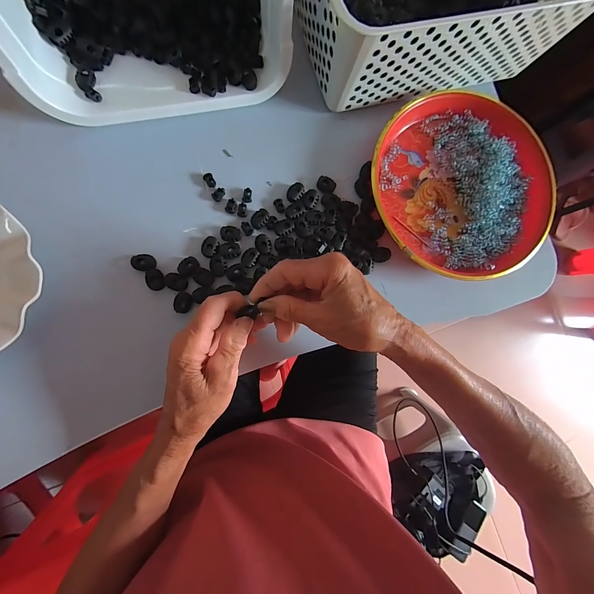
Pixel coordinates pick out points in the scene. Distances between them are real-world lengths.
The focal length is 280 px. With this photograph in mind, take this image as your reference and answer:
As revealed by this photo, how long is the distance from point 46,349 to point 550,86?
181.9 centimetres

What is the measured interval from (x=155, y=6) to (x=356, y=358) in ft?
1.565

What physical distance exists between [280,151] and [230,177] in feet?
0.217

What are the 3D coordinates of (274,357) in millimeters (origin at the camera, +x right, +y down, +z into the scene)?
(-24, 65, 306)

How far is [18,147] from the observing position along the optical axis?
0.272 m

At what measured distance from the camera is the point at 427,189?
1.132ft

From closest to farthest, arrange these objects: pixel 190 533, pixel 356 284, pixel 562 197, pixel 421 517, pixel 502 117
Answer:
pixel 356 284, pixel 190 533, pixel 502 117, pixel 421 517, pixel 562 197

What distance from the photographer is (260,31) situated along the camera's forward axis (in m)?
0.305

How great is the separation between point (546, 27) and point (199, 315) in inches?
17.72

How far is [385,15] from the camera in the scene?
254mm

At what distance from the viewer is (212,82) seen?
30.0 cm

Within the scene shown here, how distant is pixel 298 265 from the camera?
22.9cm

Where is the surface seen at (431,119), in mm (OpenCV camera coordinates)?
(167, -219, 350)

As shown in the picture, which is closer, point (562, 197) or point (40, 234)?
point (40, 234)

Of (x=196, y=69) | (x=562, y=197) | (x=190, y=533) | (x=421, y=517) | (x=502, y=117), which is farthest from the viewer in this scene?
(x=562, y=197)

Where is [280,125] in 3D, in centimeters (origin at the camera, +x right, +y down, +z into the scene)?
(-1.9, -19.8, 32.6)

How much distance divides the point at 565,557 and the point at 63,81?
591 millimetres

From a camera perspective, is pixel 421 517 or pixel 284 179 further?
pixel 421 517

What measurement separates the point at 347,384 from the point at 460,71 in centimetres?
42.4

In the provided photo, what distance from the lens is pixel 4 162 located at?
269 mm

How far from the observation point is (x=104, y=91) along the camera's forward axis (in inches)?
11.42

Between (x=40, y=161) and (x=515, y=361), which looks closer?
(x=40, y=161)

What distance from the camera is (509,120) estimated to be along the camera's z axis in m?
0.345
